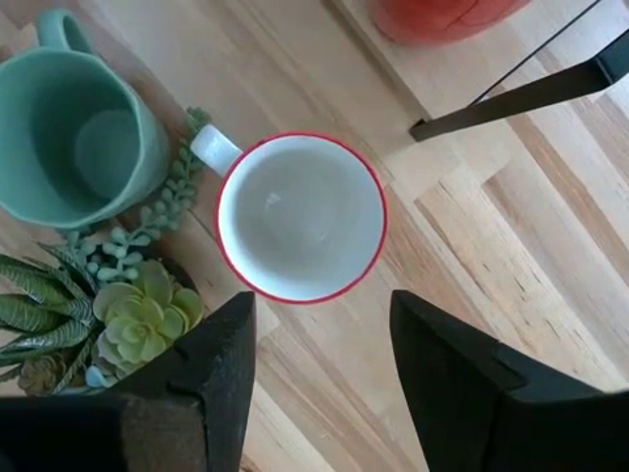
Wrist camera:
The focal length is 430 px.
> Does the spiky plant at column 45, row 314 appear on the left or right relative to the tool tip?
left
> Would a 5 cm advance of the TCP along its approach vector fall short of the spiky plant at column 45, row 314? Reply YES or NO.
YES
> Please tell me if, in the camera image, the end effector must shift up or down to be aimed at the spiky plant at column 45, row 314.
down
